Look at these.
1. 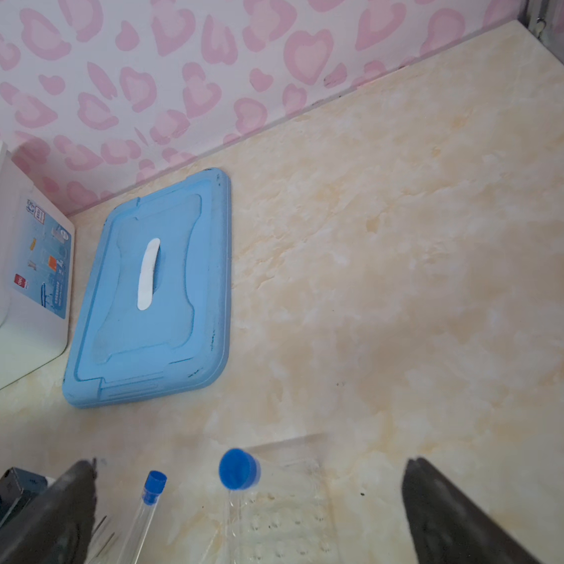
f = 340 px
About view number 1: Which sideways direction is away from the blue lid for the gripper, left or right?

Right.

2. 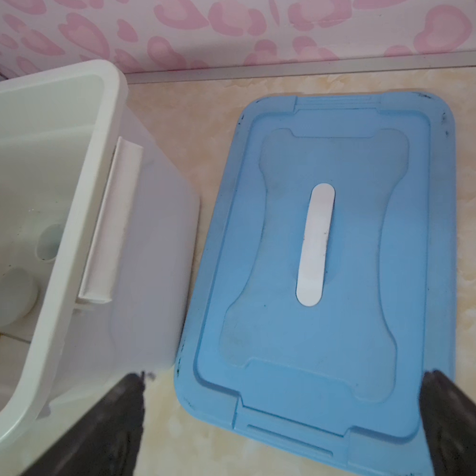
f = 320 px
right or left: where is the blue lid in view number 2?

Right.

